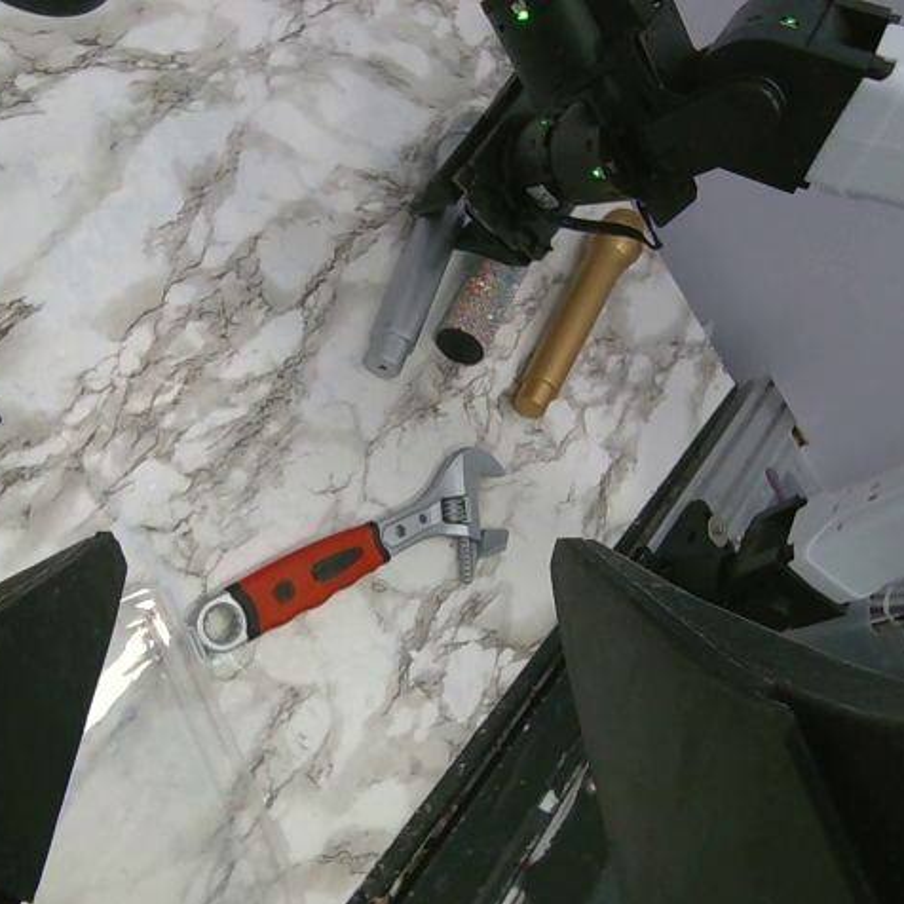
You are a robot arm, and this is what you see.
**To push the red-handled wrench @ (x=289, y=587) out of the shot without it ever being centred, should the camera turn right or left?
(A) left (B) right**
(B)

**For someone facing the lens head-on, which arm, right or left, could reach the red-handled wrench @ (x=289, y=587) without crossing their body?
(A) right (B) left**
(A)

